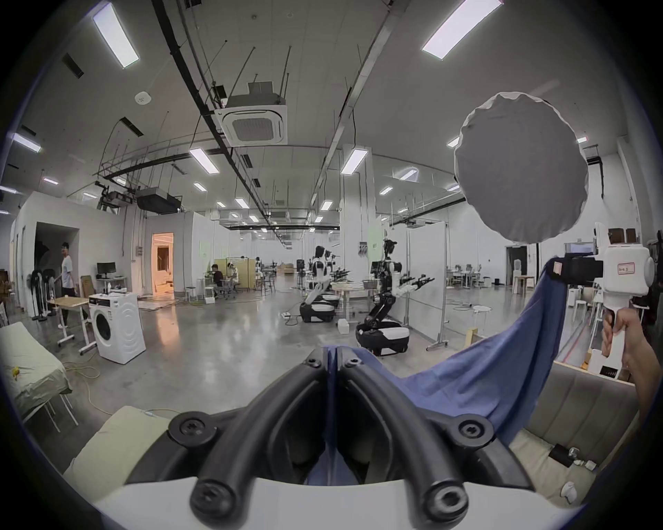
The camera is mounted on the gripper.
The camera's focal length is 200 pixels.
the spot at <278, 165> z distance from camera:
6.5 m
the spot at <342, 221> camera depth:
6.1 m
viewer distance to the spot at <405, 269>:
3.4 m
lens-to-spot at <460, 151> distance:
0.8 m
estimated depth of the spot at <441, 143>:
4.8 m
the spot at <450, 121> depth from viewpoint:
3.7 m
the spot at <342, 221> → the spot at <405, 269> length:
3.2 m
